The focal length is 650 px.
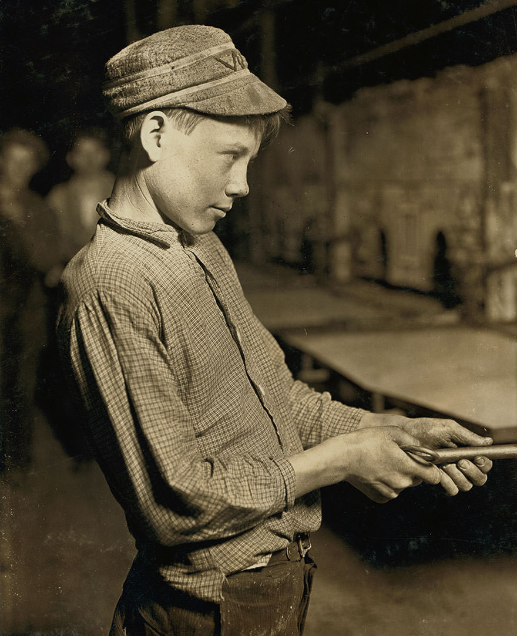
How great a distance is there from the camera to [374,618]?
1905 mm

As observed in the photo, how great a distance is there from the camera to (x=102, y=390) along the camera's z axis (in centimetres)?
87

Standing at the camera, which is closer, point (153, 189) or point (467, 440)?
point (153, 189)

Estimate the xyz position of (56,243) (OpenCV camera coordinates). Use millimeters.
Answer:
(-537, -198, 1716)

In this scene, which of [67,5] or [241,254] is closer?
[67,5]

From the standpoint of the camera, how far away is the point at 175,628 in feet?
3.32

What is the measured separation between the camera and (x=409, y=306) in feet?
6.67

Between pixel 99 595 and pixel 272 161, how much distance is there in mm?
1333

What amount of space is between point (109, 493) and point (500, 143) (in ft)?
4.85

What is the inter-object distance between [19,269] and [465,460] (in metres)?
1.23

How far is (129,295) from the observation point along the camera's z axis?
0.88 metres

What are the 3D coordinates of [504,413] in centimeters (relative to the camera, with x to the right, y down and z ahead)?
(68, 26, 178)

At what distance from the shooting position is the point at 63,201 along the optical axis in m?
1.71

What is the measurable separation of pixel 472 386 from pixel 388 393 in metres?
0.28

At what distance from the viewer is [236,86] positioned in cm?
94

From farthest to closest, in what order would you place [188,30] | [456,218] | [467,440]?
[456,218], [467,440], [188,30]

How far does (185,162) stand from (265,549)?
0.60 metres

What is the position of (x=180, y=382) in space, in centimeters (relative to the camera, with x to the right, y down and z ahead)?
(-11, 9, 94)

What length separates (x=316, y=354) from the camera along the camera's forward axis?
2189 millimetres

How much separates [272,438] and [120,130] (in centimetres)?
54

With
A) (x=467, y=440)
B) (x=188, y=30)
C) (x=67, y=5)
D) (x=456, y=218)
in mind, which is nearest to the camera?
(x=188, y=30)

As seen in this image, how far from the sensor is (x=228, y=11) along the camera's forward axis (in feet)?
5.30
